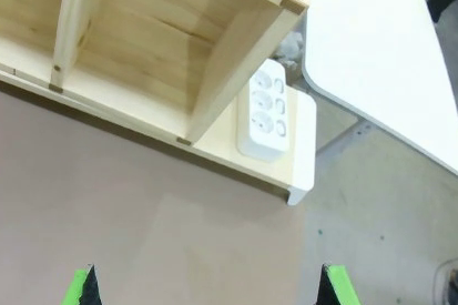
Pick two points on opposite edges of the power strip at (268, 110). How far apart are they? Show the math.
Actual size ≈ 7.6 cm
Edges: (238, 110), (286, 110)
Size in pixels = 286 - 238 = 48 px
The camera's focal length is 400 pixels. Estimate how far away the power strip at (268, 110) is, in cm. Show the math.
Depth = focal length × actual size / size in pixels = 400 × 7.6 / 48 = 63.3 cm
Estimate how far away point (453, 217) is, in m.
2.319
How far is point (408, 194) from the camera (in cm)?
220.6
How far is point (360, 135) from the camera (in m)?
1.070
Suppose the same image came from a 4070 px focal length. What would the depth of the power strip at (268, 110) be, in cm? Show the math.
Depth = focal length × actual size / size in pixels = 4070 × 7.6 / 48 = 644.4 cm
